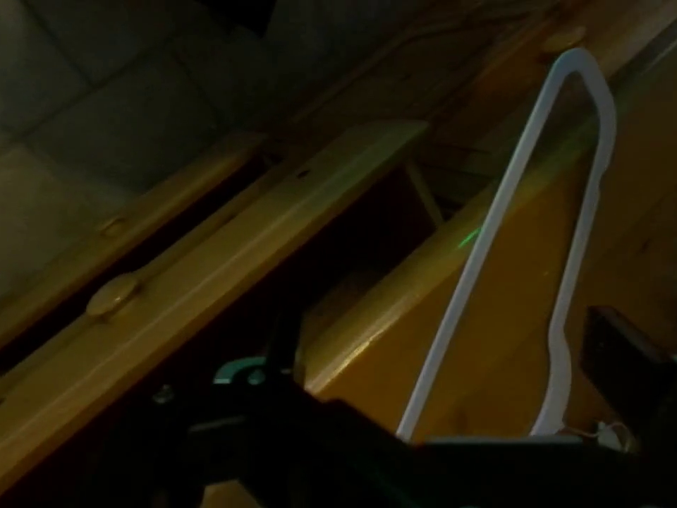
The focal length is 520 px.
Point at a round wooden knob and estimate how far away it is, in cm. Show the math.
Position in the image: (115, 293)
Edge pixels: (88, 315), (136, 277)
Apparent size = √((136 - 88)² + (315 - 277)²) = 61 px
Physical size ≈ 4.5 cm
Depth = focal length × physical size / apparent size = 520 × 4.5 / 61 = 38.4 cm
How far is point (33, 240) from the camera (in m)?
0.97
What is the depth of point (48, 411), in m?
0.33
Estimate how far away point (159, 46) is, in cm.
98.1
